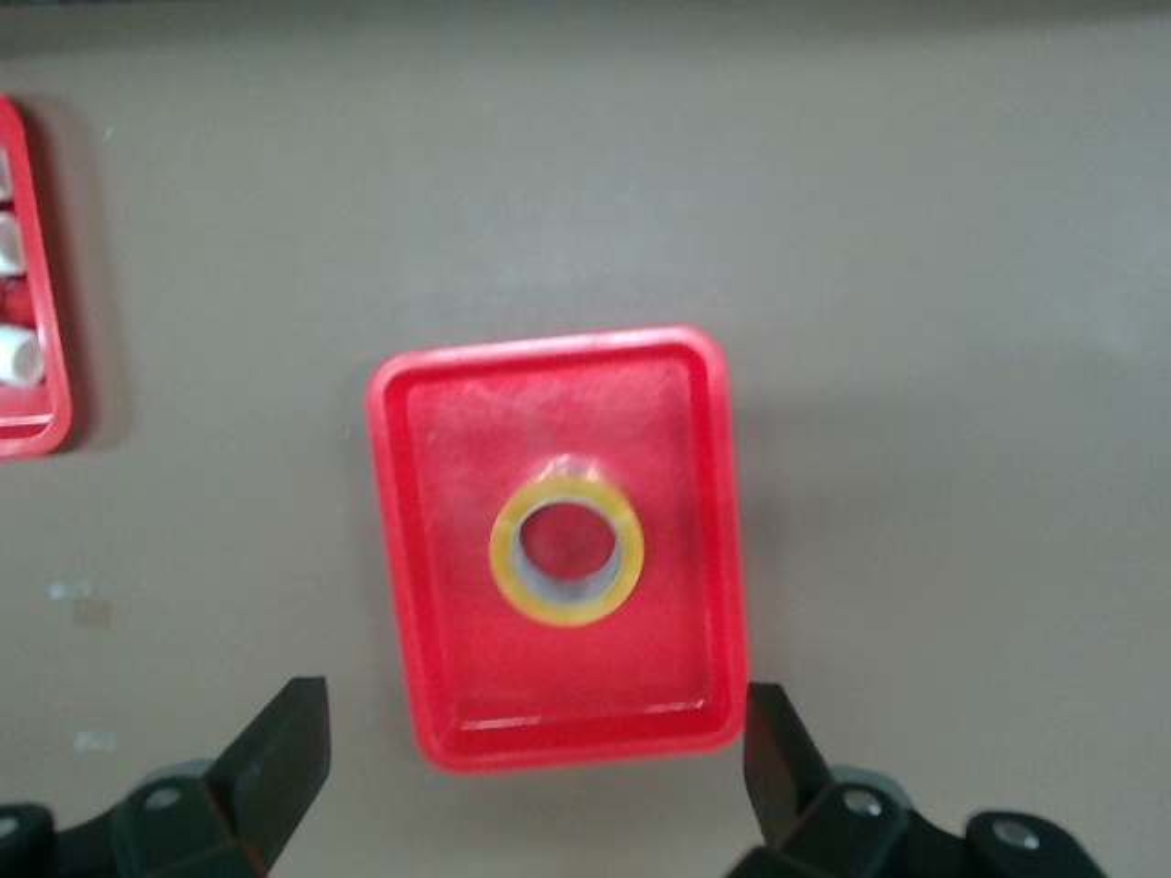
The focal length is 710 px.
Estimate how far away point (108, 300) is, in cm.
54.1
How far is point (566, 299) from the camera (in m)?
0.541
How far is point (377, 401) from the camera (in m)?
0.520
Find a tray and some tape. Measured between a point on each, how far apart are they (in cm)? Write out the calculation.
Tray: at (430, 659), depth ~ 56.0 cm
Tape: at (566, 549), depth ~ 56.6 cm
Gap across the image ~ 13.8 cm
Depth gap = 56.6 - 56.0 = 0.6 cm
Total distance = sqrt(gap across the image**2 + depth gap**2) = sqrt(13.8**2 + 0.6**2) = 13.8 cm
